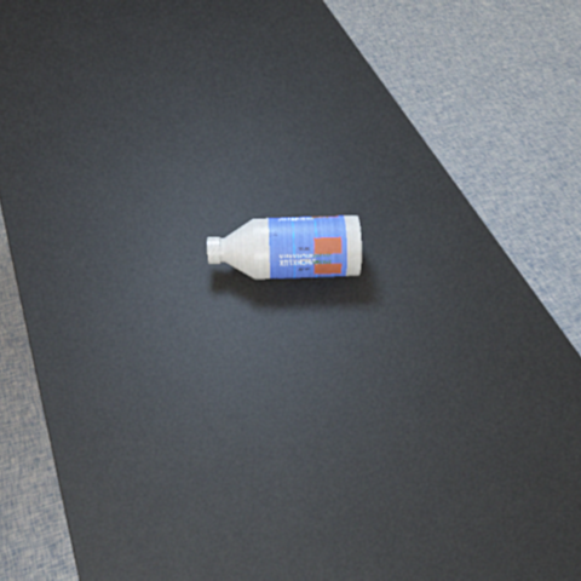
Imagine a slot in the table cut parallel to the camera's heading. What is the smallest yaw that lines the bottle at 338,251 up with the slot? 87°
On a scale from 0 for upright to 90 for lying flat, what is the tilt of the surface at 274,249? 46°
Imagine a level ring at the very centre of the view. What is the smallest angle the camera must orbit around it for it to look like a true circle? 38°
